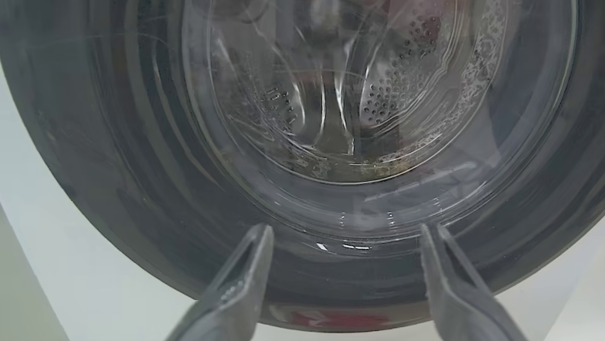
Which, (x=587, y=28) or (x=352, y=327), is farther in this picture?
(x=352, y=327)

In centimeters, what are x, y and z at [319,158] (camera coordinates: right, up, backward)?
(1.6, 1.1, -34.4)

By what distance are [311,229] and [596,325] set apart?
730 millimetres

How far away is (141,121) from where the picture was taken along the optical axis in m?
0.260

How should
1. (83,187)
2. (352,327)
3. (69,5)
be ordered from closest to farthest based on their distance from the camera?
(69,5)
(83,187)
(352,327)

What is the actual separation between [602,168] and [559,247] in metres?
0.086

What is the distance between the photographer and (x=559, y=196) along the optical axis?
0.318m

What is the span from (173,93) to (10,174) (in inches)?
5.62

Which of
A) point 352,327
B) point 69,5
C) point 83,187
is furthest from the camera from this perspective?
point 352,327

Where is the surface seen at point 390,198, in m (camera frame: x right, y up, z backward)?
(0.084, -0.026, -0.354)

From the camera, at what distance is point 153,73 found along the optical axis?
0.822ft

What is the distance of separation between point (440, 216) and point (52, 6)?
31.6cm

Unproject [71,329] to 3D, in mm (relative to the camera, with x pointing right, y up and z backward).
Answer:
(-226, -155, -367)

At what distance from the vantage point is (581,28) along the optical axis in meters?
0.271

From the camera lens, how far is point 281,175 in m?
0.336

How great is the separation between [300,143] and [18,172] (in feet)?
0.691

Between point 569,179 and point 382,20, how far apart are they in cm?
21.4

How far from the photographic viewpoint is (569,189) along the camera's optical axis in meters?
0.314

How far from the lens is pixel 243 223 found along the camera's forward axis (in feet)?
1.050

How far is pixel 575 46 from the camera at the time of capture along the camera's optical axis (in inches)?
11.00

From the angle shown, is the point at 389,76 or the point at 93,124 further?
the point at 389,76

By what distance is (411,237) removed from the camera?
13.54 inches

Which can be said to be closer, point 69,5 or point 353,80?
point 69,5
